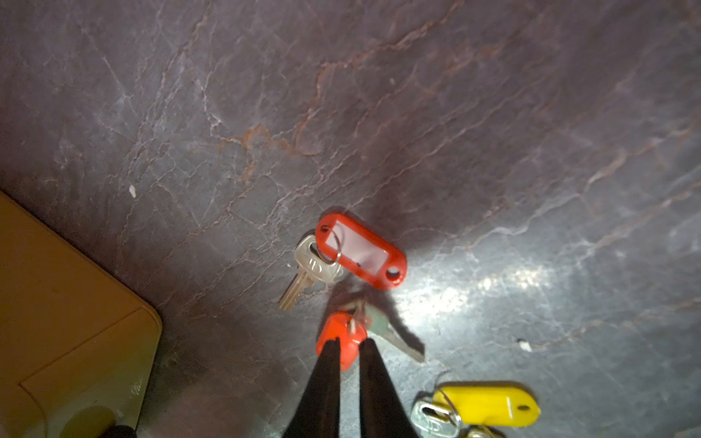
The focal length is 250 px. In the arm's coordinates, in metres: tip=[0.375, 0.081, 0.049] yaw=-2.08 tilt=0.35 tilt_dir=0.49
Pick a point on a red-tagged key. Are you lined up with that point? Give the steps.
Red-tagged key: at (371, 257)
Spot straight below the gripper: (368, 298)
Gap right in the picture ≈ 0.001 m
Gap up in the picture ≈ 0.023 m
Picture right, in the arm's axes = (cos(yaw), sin(yaw)) = (cos(-2.08), sin(-2.08)) = (-0.487, -0.873)
Picture up, in the arm's axes = (-sin(yaw), cos(yaw)) = (0.873, -0.487)
Move = gap right × picture right + gap up × picture up = 0.001 × (-0.487, -0.873) + 0.023 × (0.873, -0.487) = (0.020, -0.012) m
Target = tip + move = (0.375, 0.081) + (0.020, -0.012) = (0.395, 0.069) m
Distance to move = √(0.020² + (-0.012)²) = 0.023 m
Lined up (within 0.02 m)? 0.023 ≥ 0.02, so no
